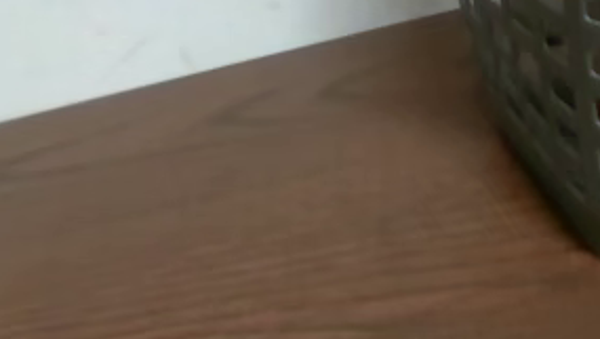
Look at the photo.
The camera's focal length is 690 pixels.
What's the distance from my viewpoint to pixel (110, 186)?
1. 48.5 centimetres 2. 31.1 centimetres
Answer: 1. 48.5 centimetres
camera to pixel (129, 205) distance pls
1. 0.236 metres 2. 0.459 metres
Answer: 2. 0.459 metres
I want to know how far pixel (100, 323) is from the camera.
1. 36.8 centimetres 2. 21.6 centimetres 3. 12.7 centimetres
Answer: 1. 36.8 centimetres
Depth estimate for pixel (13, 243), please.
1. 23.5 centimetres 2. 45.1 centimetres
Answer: 2. 45.1 centimetres
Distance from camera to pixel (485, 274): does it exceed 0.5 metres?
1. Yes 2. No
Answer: 2. No
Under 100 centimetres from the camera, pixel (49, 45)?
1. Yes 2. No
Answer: 1. Yes
